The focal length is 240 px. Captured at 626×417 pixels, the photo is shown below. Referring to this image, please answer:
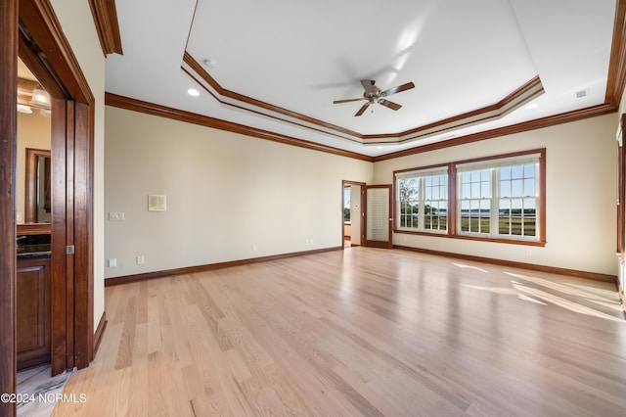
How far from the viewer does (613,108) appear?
382 centimetres

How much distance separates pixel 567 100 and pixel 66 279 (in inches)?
255

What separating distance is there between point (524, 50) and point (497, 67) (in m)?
0.36

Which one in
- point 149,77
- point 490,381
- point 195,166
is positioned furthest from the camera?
point 195,166

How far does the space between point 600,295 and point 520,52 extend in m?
3.46

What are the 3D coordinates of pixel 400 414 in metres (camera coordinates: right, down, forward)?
(0.52, 1.22, 1.43)

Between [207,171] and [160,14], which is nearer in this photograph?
[160,14]

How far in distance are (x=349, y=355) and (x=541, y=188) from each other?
514 cm

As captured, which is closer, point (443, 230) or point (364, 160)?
point (443, 230)

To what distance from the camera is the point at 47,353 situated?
70.9 inches

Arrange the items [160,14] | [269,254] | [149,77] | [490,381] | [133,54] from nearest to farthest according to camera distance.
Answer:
[490,381] < [160,14] < [133,54] < [149,77] < [269,254]

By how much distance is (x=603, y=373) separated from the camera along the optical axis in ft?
5.81

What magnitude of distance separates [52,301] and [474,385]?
3.04 metres

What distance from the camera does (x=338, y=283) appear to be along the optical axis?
3859mm

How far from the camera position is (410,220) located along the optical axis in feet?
22.9

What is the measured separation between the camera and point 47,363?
1.81 metres

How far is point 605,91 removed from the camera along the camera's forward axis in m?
3.46

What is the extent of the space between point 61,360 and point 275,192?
4182mm

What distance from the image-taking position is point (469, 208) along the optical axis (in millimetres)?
5758

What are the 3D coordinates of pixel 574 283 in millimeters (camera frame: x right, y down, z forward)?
(4210, 1204, 3883)

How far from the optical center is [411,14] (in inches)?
92.0

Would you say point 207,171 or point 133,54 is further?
point 207,171

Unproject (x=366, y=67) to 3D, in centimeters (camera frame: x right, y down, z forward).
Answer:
(71, -187, 320)
